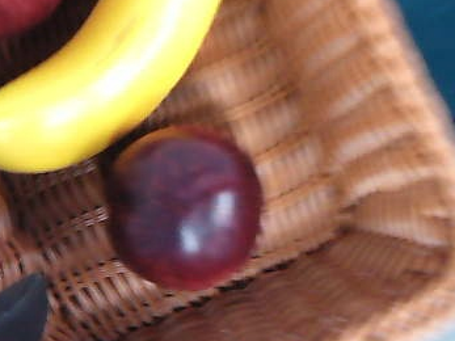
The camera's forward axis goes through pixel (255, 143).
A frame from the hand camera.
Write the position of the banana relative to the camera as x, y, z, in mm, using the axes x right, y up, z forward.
[-49, 44, 220]
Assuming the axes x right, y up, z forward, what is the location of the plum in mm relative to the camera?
[-24, -21, 197]
